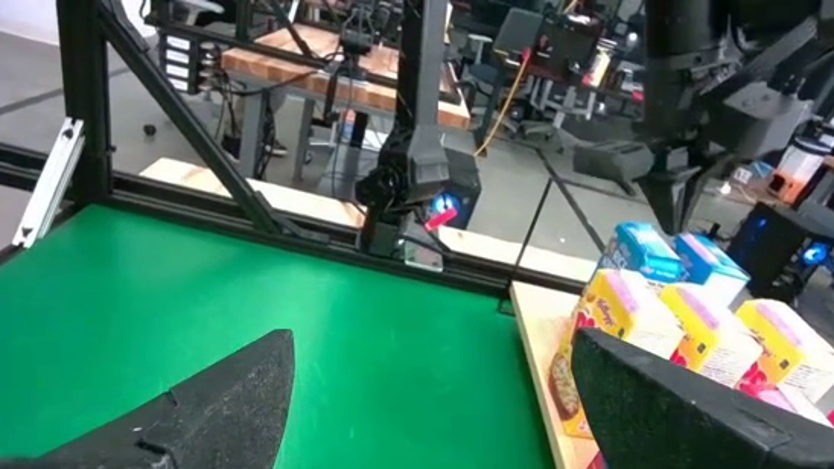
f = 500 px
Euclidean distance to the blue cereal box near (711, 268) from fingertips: 17.7 inches
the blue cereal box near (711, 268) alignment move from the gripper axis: right: 11.1 inches / down: 4.2 inches
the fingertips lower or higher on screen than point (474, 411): higher
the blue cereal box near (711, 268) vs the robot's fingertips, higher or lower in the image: higher
